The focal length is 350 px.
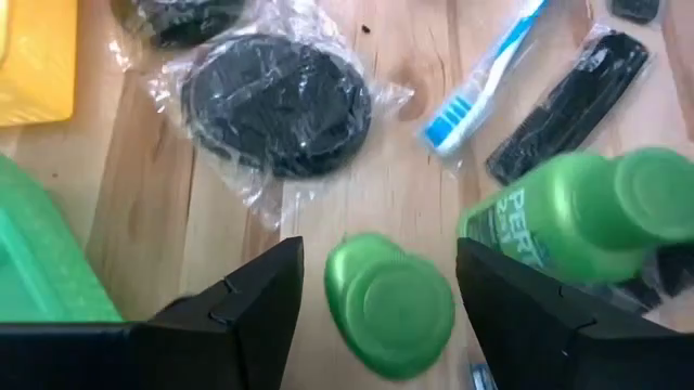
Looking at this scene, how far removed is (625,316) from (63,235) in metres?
0.183

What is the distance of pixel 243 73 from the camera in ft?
0.574

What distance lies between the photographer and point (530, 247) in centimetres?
10.9

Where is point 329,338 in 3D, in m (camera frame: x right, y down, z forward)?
(-0.009, 0.062, 0.156)

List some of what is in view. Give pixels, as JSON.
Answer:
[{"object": "upright green bottle", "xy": [389, 306]}]

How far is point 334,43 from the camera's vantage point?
0.193m

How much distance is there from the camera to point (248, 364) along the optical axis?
0.065 m

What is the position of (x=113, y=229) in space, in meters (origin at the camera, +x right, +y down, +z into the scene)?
(-0.110, 0.014, 0.162)

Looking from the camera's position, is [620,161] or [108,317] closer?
[620,161]

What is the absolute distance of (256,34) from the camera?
0.187 metres

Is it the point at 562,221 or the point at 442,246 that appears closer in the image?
the point at 562,221

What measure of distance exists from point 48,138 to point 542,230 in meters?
0.220

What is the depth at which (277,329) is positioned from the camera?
0.080m

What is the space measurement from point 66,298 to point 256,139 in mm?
95

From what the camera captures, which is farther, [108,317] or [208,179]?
[208,179]

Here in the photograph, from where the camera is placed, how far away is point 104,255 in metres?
0.159

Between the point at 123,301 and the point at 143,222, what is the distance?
0.036 metres

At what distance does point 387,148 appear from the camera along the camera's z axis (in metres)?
0.180
